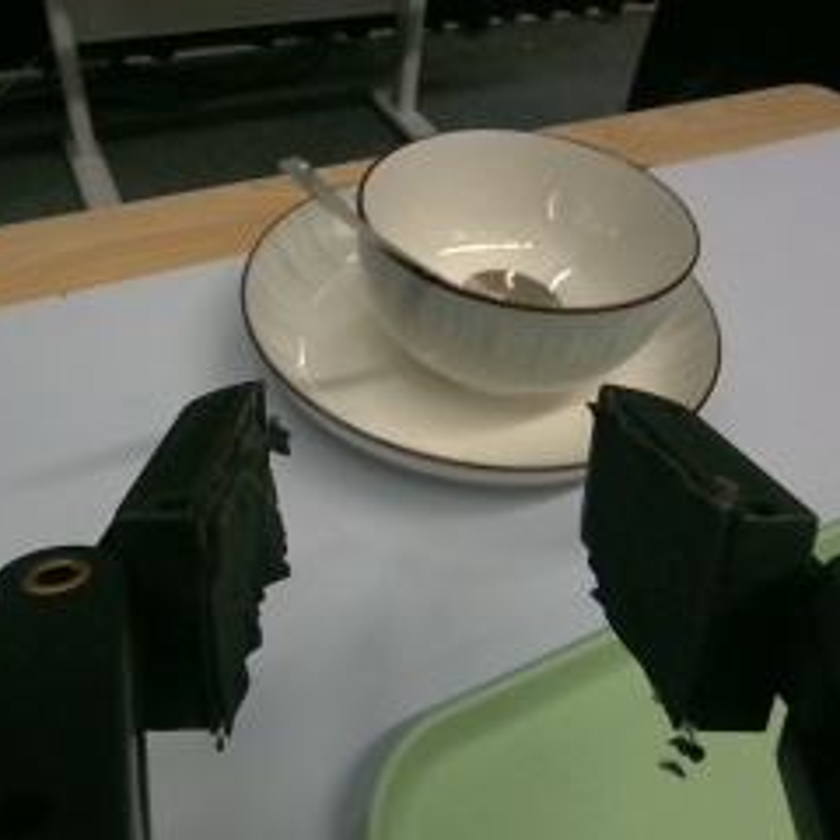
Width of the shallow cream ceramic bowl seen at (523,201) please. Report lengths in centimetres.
Edge to edge, the shallow cream ceramic bowl seen at (523,201) spans 10.6 centimetres.
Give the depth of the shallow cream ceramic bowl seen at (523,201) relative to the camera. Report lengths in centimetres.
The depth of the shallow cream ceramic bowl seen at (523,201) is 29.5 centimetres.
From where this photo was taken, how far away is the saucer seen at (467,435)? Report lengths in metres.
The depth of the saucer seen at (467,435) is 0.272 metres.
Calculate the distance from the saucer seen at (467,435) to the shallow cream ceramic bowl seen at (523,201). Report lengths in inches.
In the real scene, the saucer seen at (467,435) and the shallow cream ceramic bowl seen at (523,201) are separated by 3.8 inches, point to point.
